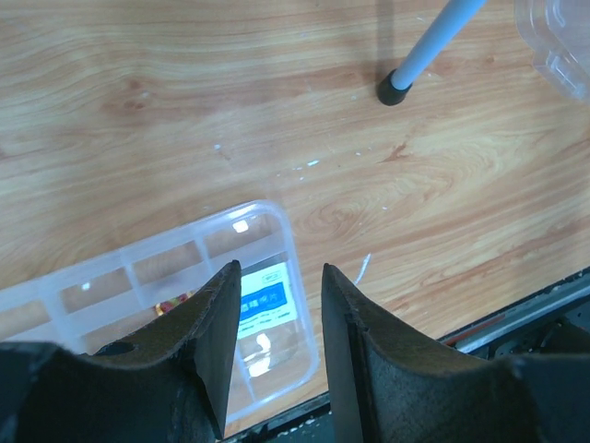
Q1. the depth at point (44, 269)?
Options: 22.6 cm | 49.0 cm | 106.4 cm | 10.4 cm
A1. 22.6 cm

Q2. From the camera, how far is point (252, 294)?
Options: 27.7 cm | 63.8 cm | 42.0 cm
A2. 27.7 cm

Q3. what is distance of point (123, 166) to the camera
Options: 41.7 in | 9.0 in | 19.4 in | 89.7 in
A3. 9.0 in

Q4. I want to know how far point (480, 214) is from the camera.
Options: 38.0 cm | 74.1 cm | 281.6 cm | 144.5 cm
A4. 38.0 cm

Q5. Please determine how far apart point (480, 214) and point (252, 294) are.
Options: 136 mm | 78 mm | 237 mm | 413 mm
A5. 237 mm

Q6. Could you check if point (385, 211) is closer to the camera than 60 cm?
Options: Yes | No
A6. Yes

